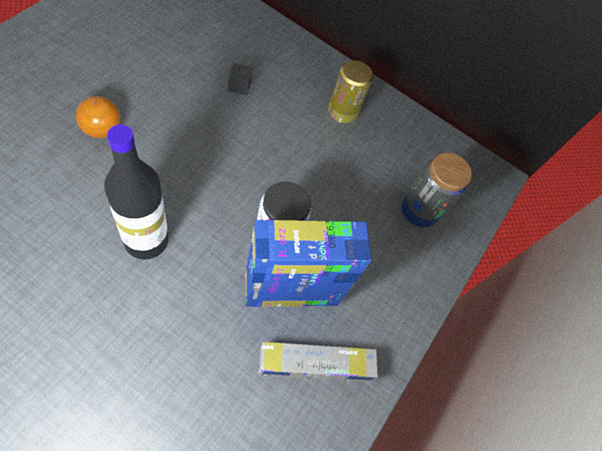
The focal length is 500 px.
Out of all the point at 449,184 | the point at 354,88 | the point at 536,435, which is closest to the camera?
the point at 536,435

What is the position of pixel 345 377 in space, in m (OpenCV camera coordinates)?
(0.070, 0.243, 0.797)

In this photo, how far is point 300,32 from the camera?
1167 mm

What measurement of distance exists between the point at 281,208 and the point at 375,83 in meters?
0.500

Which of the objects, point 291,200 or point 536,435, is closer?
point 536,435

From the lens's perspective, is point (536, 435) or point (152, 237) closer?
point (536, 435)

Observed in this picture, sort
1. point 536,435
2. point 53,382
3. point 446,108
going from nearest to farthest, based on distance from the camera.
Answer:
point 536,435, point 53,382, point 446,108

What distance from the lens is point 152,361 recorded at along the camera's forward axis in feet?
2.563

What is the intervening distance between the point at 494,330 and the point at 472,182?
32.2 cm

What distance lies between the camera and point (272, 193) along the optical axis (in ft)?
2.601

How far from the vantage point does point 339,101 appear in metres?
1.011

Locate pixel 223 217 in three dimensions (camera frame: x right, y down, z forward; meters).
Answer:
(-0.142, -0.015, 0.916)

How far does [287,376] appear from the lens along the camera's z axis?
79.8 cm

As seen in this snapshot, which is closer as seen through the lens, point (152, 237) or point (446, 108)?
point (152, 237)

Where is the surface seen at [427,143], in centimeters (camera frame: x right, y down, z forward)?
(27.4, -17.7, 107.8)

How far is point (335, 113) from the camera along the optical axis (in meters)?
1.042

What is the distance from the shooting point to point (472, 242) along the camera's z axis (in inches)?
38.69

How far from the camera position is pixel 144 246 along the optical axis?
0.810 m

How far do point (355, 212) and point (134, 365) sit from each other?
48.0 centimetres

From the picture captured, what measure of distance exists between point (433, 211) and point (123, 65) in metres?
0.696

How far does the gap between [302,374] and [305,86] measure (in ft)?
2.041

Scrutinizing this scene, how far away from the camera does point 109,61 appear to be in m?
1.035

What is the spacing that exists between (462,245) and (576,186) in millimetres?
1377
